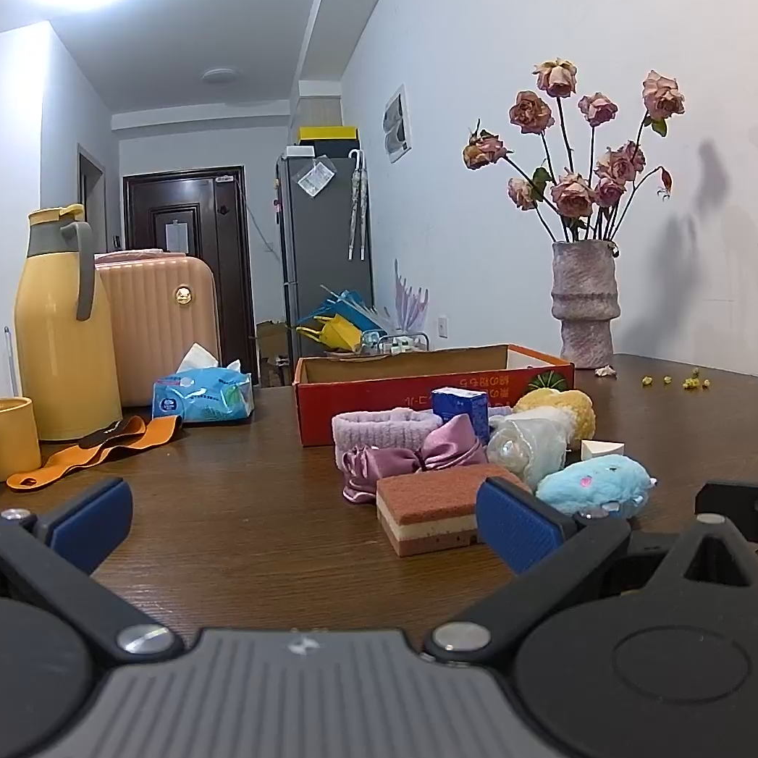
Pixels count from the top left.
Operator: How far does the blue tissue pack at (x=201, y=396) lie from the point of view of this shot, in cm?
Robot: About 71.3 cm.
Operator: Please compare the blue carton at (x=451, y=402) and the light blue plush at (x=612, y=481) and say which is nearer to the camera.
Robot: The light blue plush is nearer the lens.
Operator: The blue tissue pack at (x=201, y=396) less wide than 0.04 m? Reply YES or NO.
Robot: NO
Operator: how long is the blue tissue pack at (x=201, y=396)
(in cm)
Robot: Probably 13.5 cm.
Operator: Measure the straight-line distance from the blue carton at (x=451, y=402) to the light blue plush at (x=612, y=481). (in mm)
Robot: It comes to 171 mm.
